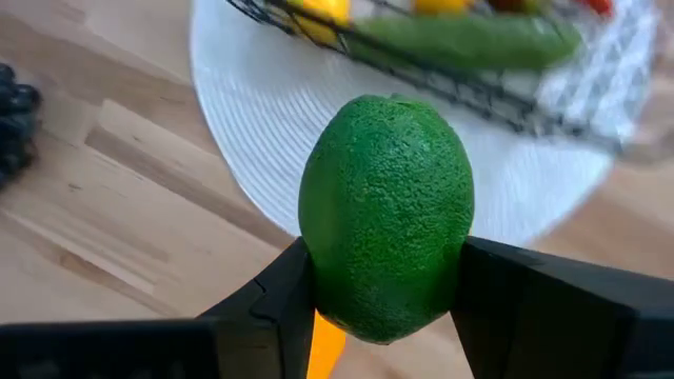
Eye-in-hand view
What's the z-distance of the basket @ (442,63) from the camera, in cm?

Estimated at 25.1 cm.

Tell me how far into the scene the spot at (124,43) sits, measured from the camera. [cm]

28.7 cm, roughly.

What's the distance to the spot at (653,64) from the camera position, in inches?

It's roughly 10.7 in from the lens.

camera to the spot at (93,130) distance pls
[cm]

Depth: 28.9 cm.

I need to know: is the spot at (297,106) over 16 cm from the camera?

yes

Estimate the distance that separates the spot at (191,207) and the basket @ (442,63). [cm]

Somewhere around 23.1 cm.

